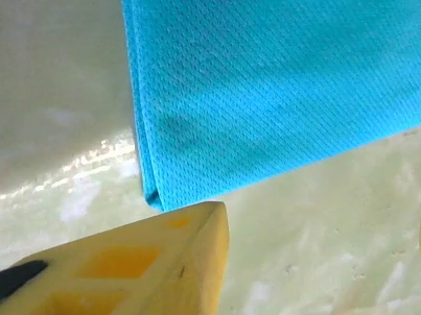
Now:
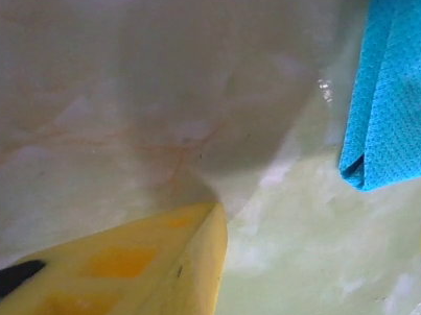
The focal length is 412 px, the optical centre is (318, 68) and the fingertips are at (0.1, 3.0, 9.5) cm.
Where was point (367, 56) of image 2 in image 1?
[135, 100]
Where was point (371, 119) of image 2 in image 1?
[150, 151]
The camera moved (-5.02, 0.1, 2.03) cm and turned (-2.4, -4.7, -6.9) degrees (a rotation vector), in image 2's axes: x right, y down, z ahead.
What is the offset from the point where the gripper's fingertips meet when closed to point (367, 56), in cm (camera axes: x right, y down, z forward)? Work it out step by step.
Same point in image 1: (135, 100)
Lens distortion: small
Corrected for the turn = (135, 100) rotated by (2.4, 4.7, 6.9) degrees = (173, 63)
Shift in x = 173 − 367 = -194 px
Pixels from centre = 173 − 318 = -145 px
Depth = (focal length × move right − pixels from centre × move ahead) ÷ shift = (412 × (-5.02) − (-145) × 2.03) ÷ (-194) = (-2068.24 − (-294.35)) ÷ (-194) = -1773.89 ÷ (-194) = 9.1 cm
Right of the camera = (x − centre x) × depth ÷ focal length = (367 − 318) × 9.1 ÷ 412 = 1.1 cm
Down from the camera = (y − centre y) × depth ÷ focal length = (56 − 68) × 9.1 ÷ 412 = -0.3 cm
From the fingertips = (right, down, depth) − fingertips = (1.1, -0.3, 9.1) − (0.1, 3.0, 9.5) = (1.0, -3.3, -0.4) cm
If I closed now, would that point be between the fingertips? no
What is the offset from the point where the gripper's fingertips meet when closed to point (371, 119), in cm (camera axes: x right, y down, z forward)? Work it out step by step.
Same point in image 1: (150, 151)
Lens distortion: small
Corrected for the turn = (150, 151) rotated by (2.4, 4.7, 6.9) degrees = (182, 113)
Shift in x = 182 − 371 = -189 px
Pixels from centre = 182 − 318 = -136 px
Depth = (focal length × move right − pixels from centre × move ahead) ÷ shift = (412 × (-5.02) − (-136) × 2.03) ÷ (-189) = (-2068.24 − (-276.08)) ÷ (-189) = -1792.16 ÷ (-189) = 9.5 cm
Right of the camera = (x − centre x) × depth ÷ focal length = (371 − 318) × 9.5 ÷ 412 = 1.2 cm
Down from the camera = (y − centre y) × depth ÷ focal length = (119 − 68) × 9.5 ÷ 412 = 1.2 cm
From the fingertips = (right, down, depth) − fingertips = (1.2, 1.2, 9.5) − (0.1, 3.0, 9.5) = (1.1, -1.8, 0.0) cm
If I closed now, would that point be between the fingertips? maybe
